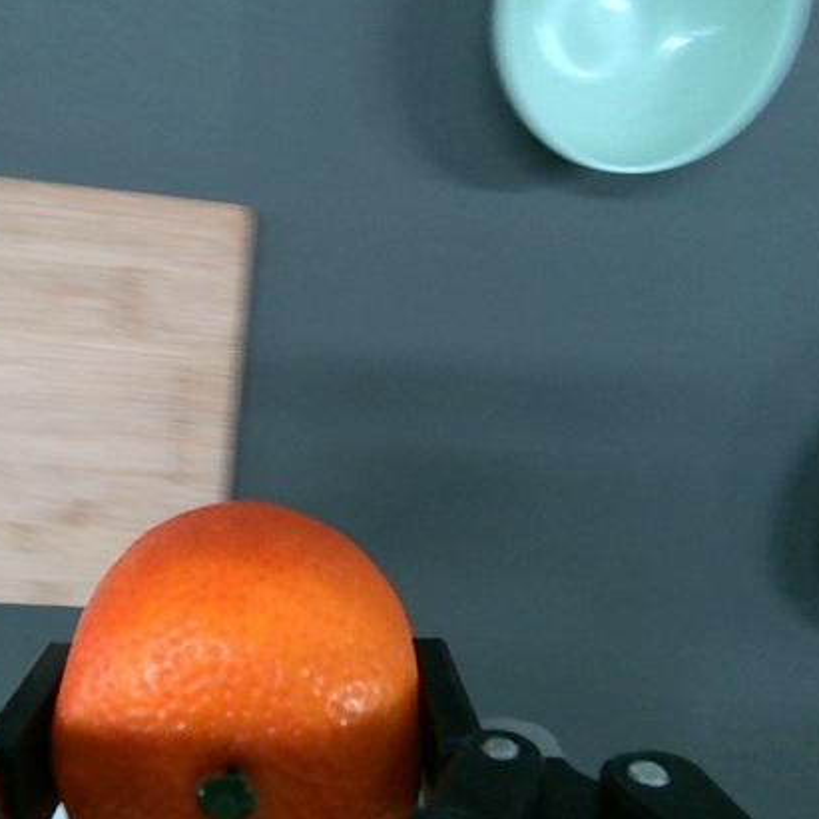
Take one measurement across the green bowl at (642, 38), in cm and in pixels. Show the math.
True span ≈ 13.6 cm
Opposite edges: (495, 50), (796, 50)
Apparent span = 796 − 495 = 301 px
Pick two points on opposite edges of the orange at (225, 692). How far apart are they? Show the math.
True span ≈ 6.0 cm
Opposite edges: (60, 692), (415, 692)
Apparent span = 415 − 60 = 355 px
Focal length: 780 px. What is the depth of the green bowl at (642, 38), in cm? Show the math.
Depth = focal length × true span / apparent span = 780 × 13.6 / 301 = 35.2 cm
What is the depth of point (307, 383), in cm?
43.2
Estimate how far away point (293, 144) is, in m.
0.387
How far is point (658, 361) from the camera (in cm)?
44.7
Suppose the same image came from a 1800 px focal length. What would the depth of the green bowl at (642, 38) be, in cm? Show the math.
Depth = focal length × true span / apparent span = 1800 × 13.6 / 301 = 81.3 cm
